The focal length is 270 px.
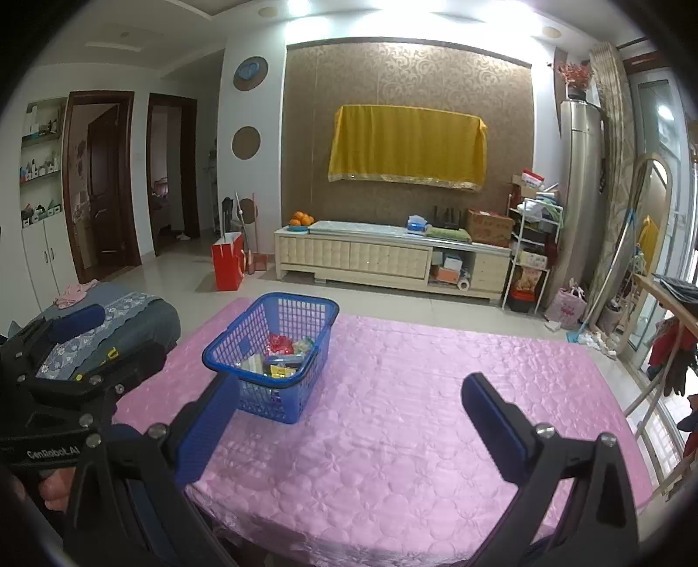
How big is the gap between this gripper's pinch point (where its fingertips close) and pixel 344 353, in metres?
0.478

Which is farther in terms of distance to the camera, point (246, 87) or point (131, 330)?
point (246, 87)

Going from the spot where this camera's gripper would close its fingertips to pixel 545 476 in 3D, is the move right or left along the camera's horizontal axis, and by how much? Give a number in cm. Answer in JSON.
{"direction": "right", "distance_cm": 5.4}

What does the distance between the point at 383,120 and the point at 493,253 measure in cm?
124.0

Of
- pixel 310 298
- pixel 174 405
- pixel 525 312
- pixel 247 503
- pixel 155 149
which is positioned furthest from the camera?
pixel 155 149

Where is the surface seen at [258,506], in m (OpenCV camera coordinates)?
(-0.125, 0.287, 0.265)

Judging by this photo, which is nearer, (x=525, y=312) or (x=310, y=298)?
(x=310, y=298)

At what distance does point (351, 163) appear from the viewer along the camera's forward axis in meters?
1.820

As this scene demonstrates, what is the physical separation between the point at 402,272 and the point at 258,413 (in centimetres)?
156.3

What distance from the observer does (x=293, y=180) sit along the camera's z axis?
2046 millimetres

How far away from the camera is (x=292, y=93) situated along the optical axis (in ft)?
5.578

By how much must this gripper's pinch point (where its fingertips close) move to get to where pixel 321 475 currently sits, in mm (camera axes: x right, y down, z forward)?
(-42, 225, 196)

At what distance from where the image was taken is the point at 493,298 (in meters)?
1.769

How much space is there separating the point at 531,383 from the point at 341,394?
0.436 metres

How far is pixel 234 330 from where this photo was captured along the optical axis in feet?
1.493

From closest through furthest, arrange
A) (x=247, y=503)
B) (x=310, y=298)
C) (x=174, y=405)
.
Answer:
(x=247, y=503), (x=174, y=405), (x=310, y=298)

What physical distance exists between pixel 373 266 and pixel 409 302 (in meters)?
0.353

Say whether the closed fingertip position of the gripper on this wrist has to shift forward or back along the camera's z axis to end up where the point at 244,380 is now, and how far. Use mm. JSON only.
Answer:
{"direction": "forward", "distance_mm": 211}

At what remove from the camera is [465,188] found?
1.729 m

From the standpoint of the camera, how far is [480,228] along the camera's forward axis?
1.649 meters

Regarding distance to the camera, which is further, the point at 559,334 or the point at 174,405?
the point at 559,334

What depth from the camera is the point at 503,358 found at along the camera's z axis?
1.892 ft

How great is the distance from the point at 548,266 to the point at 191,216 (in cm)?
407.4

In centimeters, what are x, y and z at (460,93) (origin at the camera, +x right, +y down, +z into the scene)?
(84.7, -154.3, 146.2)

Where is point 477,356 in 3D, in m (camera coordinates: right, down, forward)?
(0.312, 0.147, 0.590)

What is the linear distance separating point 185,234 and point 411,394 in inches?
153.11

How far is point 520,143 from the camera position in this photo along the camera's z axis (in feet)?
4.967
